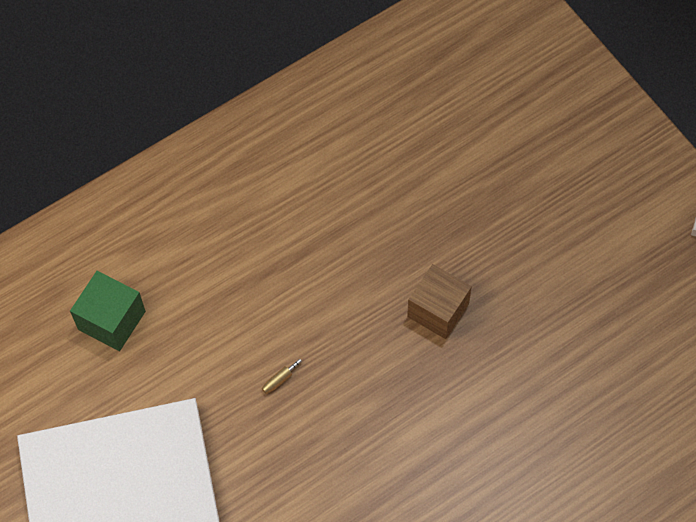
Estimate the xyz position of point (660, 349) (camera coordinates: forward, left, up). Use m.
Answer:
(1.326, -0.264, -0.075)

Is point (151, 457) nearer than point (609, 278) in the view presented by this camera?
Yes

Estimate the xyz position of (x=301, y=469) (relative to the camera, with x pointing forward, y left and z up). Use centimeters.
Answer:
(128.6, 3.8, -17.1)

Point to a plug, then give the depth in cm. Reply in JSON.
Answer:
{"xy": [279, 378], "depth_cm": 130.9}

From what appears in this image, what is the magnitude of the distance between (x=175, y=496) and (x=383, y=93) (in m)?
0.421

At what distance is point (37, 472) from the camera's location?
1.266 metres

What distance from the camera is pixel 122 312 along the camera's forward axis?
1.300 metres

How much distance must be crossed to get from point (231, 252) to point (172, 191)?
8.1cm

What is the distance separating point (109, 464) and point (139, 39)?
111.4cm

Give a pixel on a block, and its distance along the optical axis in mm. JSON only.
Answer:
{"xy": [438, 301], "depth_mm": 1305}

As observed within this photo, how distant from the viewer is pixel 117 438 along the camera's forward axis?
1277 mm

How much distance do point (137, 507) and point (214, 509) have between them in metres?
0.062

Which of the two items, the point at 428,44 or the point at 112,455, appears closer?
the point at 112,455

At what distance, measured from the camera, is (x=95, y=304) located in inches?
51.29

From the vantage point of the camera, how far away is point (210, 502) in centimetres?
125.4

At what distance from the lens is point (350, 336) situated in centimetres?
133.4

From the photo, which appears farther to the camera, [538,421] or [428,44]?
[428,44]

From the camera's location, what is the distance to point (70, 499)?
1256 mm

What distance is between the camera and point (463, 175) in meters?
1.397
